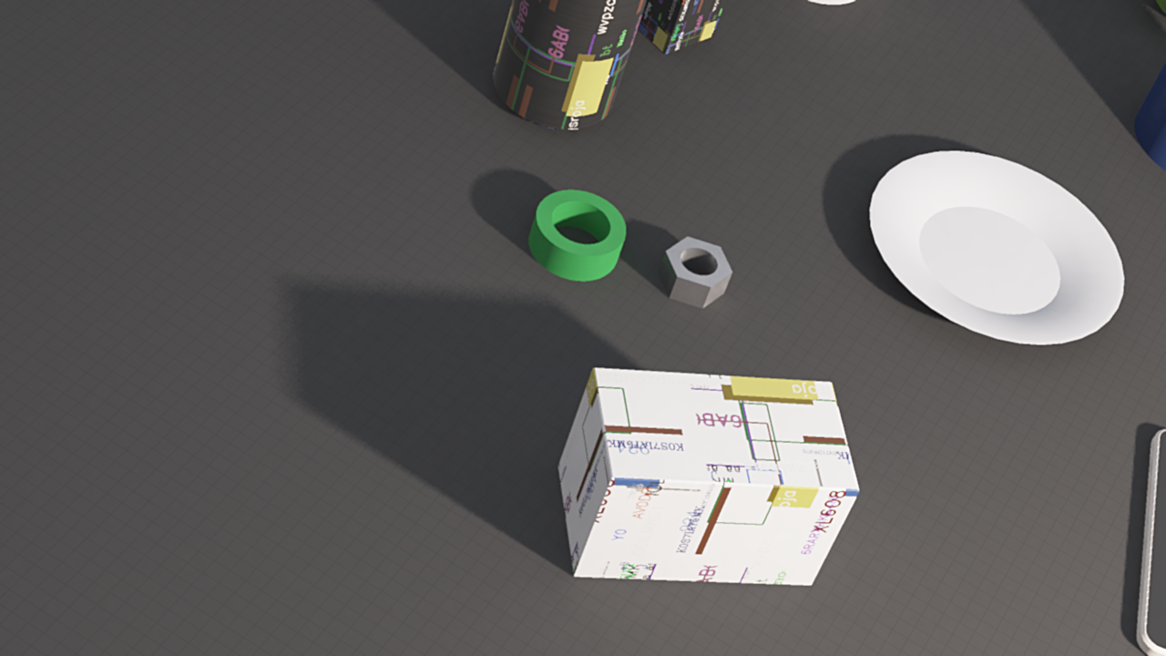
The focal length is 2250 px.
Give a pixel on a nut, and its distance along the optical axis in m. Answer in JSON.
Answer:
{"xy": [700, 262], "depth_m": 1.206}

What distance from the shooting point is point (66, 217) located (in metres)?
1.132

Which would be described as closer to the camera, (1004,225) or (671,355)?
(671,355)

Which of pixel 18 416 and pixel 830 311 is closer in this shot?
pixel 18 416

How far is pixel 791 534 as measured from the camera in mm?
1048

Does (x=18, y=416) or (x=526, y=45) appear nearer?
(x=18, y=416)

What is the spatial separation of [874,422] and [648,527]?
0.187 m

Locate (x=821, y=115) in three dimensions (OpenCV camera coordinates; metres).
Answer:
(0.140, -0.125, 1.325)

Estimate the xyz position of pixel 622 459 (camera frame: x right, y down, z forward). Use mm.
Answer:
(18, 59, 1008)

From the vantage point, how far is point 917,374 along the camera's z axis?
1.196 m

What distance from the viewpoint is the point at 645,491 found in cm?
100.9

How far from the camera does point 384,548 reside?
3.407ft

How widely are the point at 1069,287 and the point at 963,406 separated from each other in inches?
4.78

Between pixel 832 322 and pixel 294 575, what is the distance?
34.6 cm

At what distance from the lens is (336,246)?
3.811 ft

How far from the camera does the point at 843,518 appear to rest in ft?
3.424

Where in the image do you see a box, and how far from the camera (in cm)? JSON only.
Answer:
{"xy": [704, 477], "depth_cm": 101.2}

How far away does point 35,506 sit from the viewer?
101.0cm

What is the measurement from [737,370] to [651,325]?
50mm
